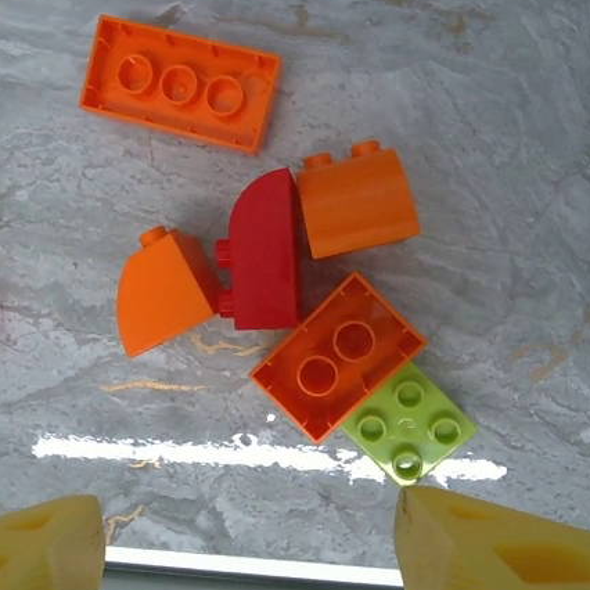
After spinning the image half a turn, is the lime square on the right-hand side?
No
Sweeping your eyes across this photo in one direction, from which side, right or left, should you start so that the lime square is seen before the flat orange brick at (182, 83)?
Right
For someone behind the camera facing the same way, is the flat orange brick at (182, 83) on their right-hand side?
No
